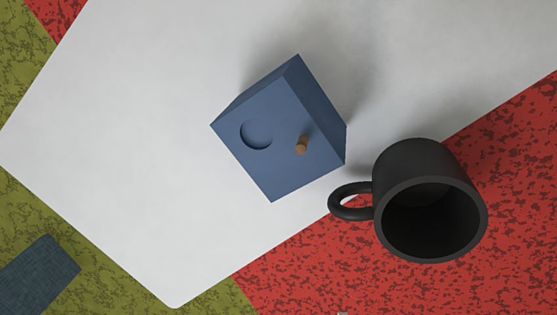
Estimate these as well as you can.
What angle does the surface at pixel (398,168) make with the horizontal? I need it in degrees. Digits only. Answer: 89
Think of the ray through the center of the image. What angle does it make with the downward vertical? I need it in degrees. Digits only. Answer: 28
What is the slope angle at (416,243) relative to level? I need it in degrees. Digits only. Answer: 89
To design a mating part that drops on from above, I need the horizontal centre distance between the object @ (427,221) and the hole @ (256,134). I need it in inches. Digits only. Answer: 5
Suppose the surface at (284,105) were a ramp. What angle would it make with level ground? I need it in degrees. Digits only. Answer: 0
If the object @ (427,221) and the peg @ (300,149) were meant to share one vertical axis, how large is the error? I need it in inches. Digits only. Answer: 4
